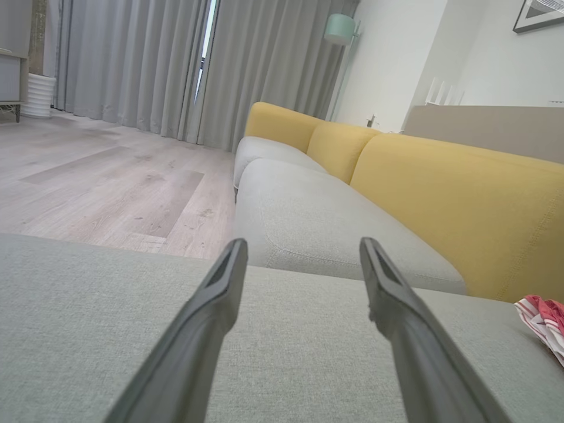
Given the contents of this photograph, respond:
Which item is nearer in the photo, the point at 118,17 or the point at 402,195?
the point at 402,195

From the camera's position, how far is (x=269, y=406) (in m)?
0.20

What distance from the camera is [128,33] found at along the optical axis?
10.180ft

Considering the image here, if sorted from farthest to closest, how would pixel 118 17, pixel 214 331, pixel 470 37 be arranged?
pixel 118 17 > pixel 470 37 > pixel 214 331

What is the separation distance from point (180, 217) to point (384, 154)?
1.03m

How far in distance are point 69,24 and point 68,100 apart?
0.74 metres

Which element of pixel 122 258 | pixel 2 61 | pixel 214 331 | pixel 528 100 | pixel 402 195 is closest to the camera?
pixel 214 331

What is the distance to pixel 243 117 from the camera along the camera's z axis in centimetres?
351.2

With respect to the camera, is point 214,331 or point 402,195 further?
point 402,195

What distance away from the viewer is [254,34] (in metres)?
3.25

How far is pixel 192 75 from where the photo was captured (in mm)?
3313

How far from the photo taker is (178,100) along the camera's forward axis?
11.022ft

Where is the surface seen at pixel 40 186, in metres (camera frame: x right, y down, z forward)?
(-1.084, -0.112, 1.330)

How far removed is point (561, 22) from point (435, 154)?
0.95 metres

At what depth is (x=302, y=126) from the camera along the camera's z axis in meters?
2.72

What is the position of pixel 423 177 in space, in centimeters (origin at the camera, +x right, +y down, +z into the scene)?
(52.4, -12.6, 103.7)

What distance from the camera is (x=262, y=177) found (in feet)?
3.73

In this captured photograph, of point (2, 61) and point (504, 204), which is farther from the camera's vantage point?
point (2, 61)

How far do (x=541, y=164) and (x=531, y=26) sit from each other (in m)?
1.15

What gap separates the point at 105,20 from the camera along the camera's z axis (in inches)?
119.35

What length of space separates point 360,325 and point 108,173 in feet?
6.04

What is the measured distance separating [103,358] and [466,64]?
2245 mm

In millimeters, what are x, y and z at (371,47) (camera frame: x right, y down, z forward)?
(824, -1517, 2646)
